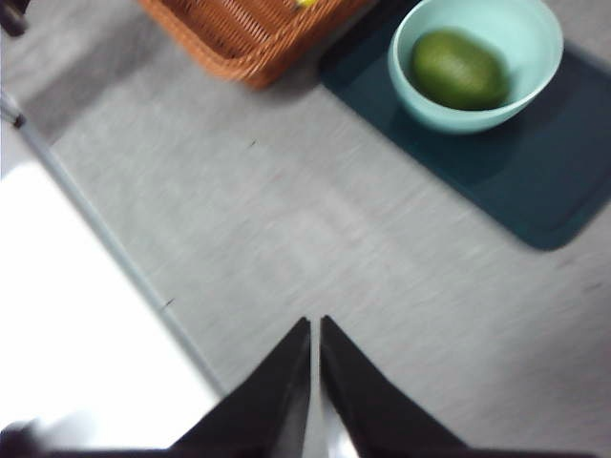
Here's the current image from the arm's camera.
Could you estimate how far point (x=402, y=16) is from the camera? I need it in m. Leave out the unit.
0.415
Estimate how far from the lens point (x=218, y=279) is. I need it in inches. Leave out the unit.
14.3
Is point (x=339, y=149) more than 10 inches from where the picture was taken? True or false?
True
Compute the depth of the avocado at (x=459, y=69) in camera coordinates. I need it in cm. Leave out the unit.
33.1
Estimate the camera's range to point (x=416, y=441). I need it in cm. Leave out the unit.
6.7
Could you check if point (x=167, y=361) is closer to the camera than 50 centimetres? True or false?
True
